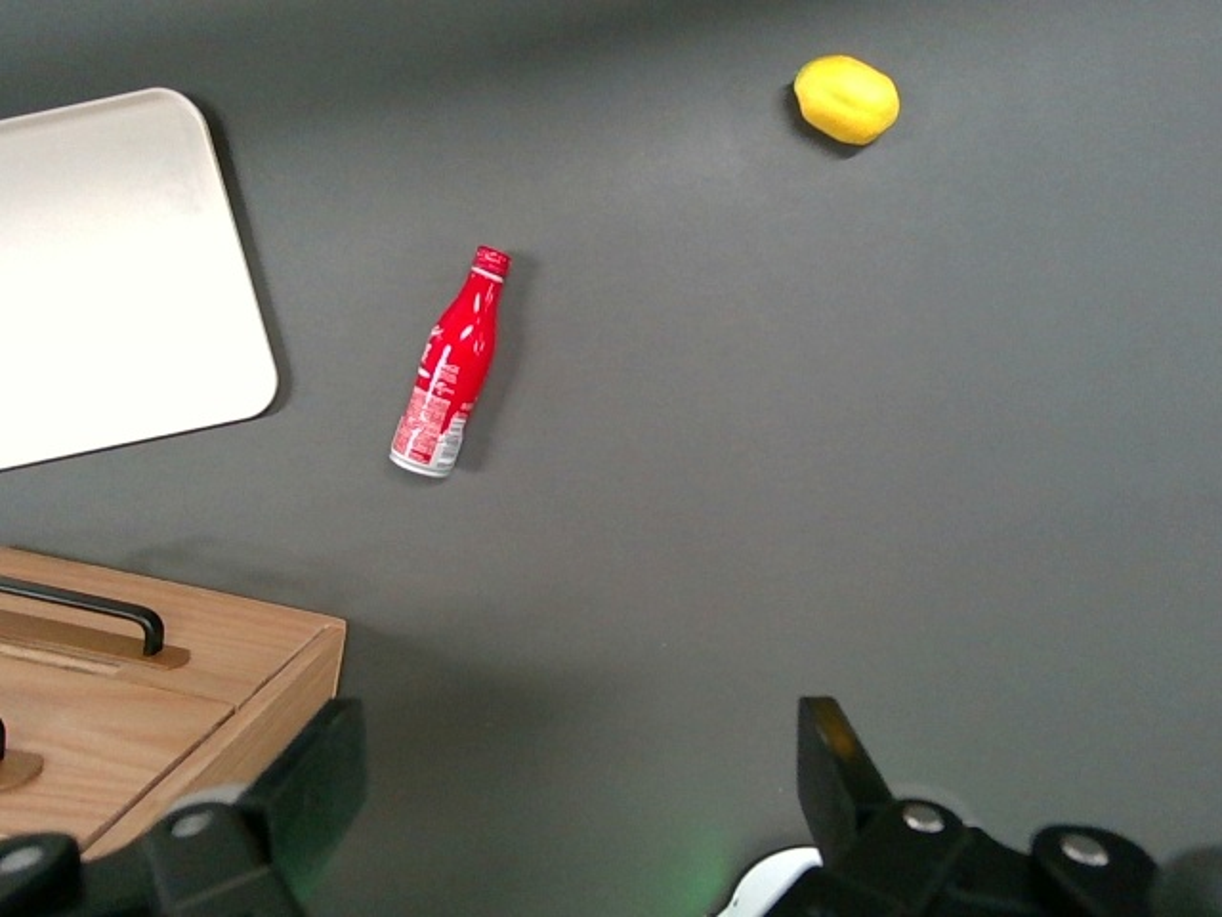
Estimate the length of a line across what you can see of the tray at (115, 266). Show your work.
Actual span ~ 27.3 cm
Opposite edges: (76, 106), (146, 441)
Span in pixels = sqrt((146 - 76)**2 + (441 - 106)**2) = 342 px
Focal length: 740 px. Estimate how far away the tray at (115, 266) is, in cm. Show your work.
Depth = focal length * actual span / span in pixels = 740 * 27.3 / 342 = 59.1 cm
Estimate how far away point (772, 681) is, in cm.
67.5
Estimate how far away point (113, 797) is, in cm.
39.3
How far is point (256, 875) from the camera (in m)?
0.079
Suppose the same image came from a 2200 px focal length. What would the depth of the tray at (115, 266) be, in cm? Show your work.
Depth = focal length * actual span / span in pixels = 2200 * 27.3 / 342 = 175.6 cm
